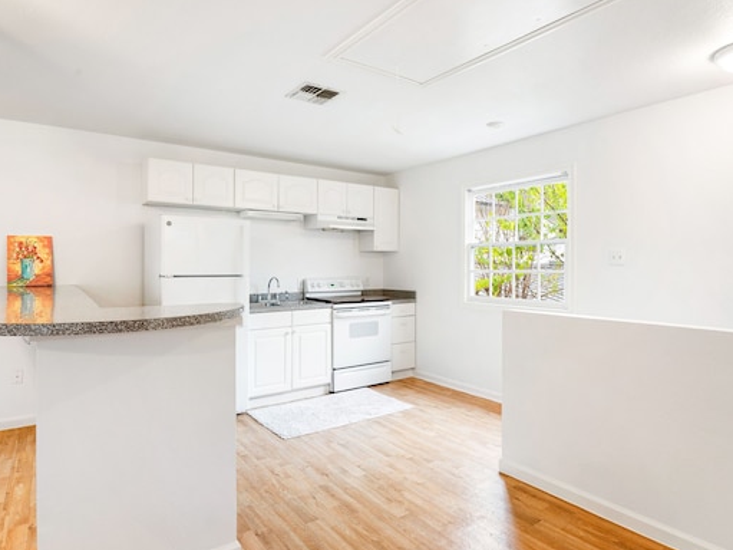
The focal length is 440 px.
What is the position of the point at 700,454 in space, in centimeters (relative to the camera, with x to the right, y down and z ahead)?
(147, 79, 198)

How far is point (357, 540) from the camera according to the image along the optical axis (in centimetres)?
209

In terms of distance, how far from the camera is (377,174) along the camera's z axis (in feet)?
18.3

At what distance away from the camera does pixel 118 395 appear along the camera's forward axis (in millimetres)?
1668

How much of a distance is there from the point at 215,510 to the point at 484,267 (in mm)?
3419

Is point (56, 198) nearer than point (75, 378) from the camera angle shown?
No

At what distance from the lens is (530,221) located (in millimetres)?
4138

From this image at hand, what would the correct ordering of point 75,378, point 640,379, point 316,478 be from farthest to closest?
1. point 316,478
2. point 640,379
3. point 75,378

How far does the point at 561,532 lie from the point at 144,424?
198 cm

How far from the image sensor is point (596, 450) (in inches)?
92.1

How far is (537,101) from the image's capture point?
10.1 feet

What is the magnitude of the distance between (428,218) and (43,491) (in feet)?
13.7

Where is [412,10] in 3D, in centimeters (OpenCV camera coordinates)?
(20, -118, 195)

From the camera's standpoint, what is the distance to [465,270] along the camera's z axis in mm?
4602

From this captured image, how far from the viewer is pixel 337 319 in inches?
178

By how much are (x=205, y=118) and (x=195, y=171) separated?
657 millimetres

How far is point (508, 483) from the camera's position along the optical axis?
265cm

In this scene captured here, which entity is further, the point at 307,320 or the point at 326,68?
the point at 307,320

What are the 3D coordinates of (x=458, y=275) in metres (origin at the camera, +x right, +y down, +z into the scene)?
(0.96, 0.00, 4.66)

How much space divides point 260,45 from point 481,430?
3083mm

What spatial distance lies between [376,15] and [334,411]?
3110 millimetres

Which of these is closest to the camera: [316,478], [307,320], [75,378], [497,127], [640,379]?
[75,378]

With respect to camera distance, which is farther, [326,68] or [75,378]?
[326,68]
